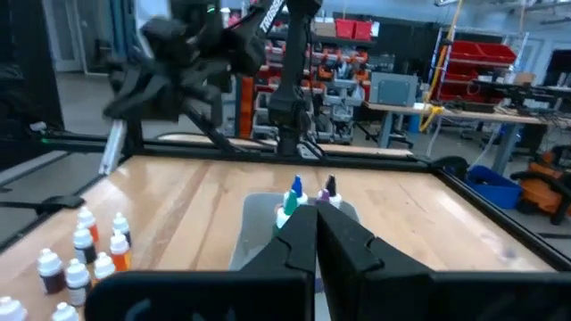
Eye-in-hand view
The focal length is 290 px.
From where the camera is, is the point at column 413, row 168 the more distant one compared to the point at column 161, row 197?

Yep

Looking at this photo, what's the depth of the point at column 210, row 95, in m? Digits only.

0.343

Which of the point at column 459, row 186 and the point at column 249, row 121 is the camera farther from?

point at column 249, row 121

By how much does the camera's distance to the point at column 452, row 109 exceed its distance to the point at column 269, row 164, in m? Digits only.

1.619

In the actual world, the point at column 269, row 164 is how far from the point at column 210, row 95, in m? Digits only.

0.353

